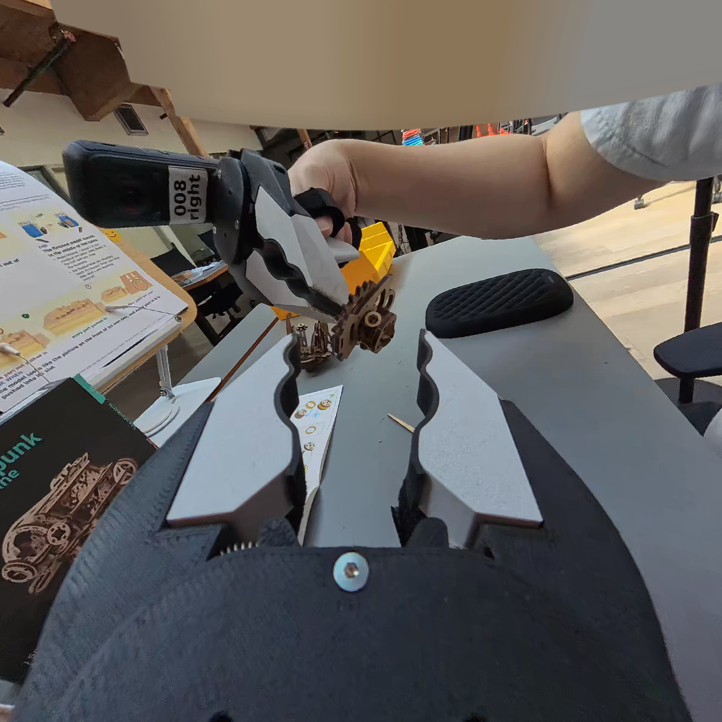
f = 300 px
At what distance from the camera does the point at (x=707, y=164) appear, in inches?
8.9 in.
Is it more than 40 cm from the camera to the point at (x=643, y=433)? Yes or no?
No.
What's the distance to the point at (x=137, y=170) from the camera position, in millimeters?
184 mm.
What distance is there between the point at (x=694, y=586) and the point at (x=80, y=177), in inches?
15.2 in.
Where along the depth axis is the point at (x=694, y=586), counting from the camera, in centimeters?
15.3 cm.
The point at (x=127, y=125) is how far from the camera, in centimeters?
458.4 cm.
